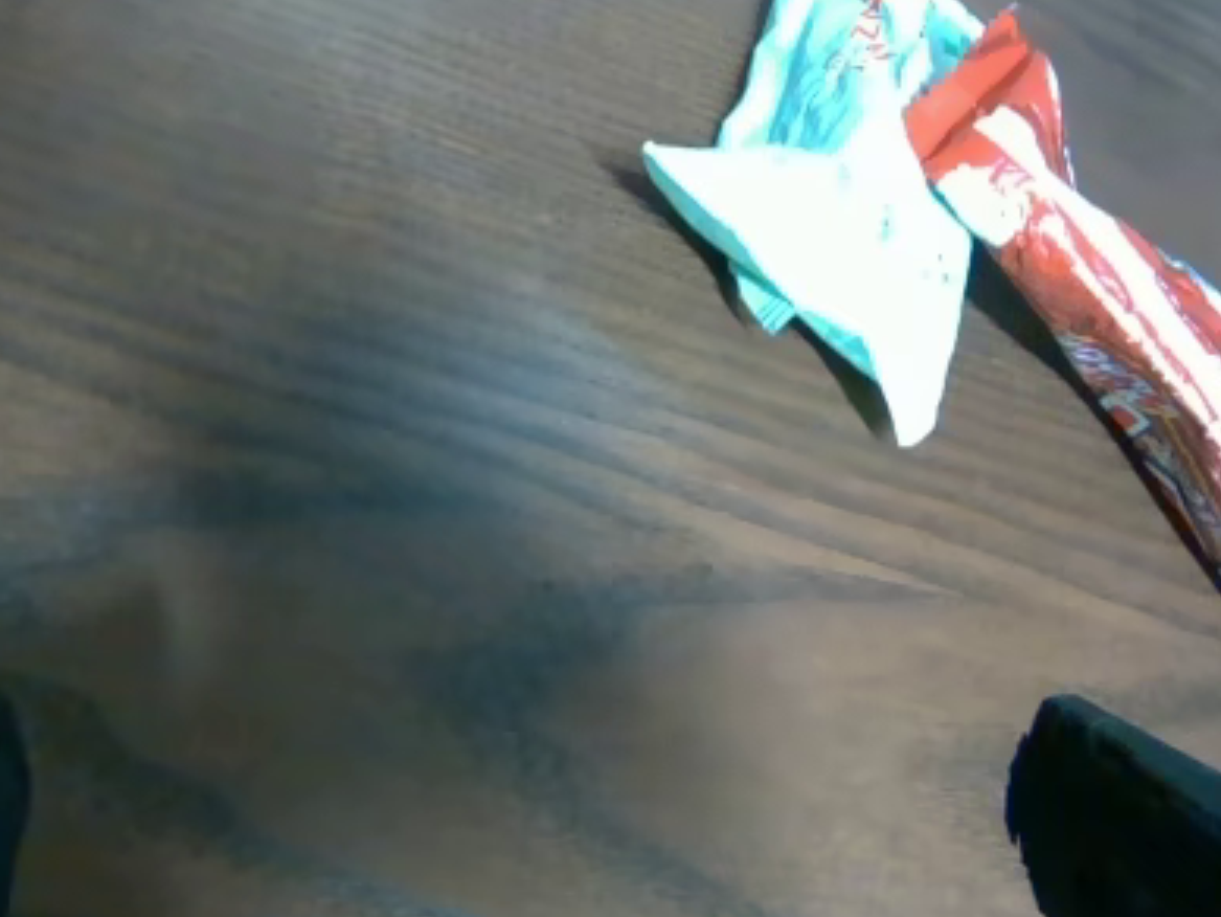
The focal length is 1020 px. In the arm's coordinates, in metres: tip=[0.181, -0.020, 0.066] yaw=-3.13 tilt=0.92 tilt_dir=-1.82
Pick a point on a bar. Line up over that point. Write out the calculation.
Bar: pixel (1172, 394)
Spot straight below the gripper: (348, 797)
Gap right in the picture ≈ 0.176 m
Gap up in the picture ≈ 0.087 m
Picture right, in the arm's axes = (cos(yaw), sin(yaw)) = (cos(-3.13), sin(-3.13)) = (-1.000, -0.012)
Picture up, in the arm's axes = (-sin(yaw), cos(yaw)) = (0.012, -1.000)
Move = gap right × picture right + gap up × picture up = 0.176 × (-1.000, -0.012) + 0.087 × (0.012, -1.000) = (-0.175, -0.089) m
New position = tip + move = (0.181, -0.020) + (-0.175, -0.089) = (0.006, -0.109) m
Distance to move = √((-0.175)² + (-0.089)²) = 0.196 m
Lined up to begin with (within 0.02 m)? 0.196 ≥ 0.02, so no
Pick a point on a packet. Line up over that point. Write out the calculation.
Packet: pixel (842, 171)
Spot straight below the gripper: (348, 797)
Gap right in the picture ≈ 0.090 m
Gap up in the picture ≈ 0.124 m
Picture right, in the arm's axes = (cos(yaw), sin(yaw)) = (cos(-3.13), sin(-3.13)) = (-1.000, -0.012)
Picture up, in the arm's axes = (-sin(yaw), cos(yaw)) = (0.012, -1.000)
Move = gap right × picture right + gap up × picture up = 0.090 × (-1.000, -0.012) + 0.124 × (0.012, -1.000) = (-0.089, -0.125) m
New position = tip + move = (0.181, -0.020) + (-0.089, -0.125) = (0.092, -0.145) m
Distance to move = √((-0.089)² + (-0.125)²) = 0.153 m
Lined up to begin with (within 0.02 m)? 0.153 ≥ 0.02, so no
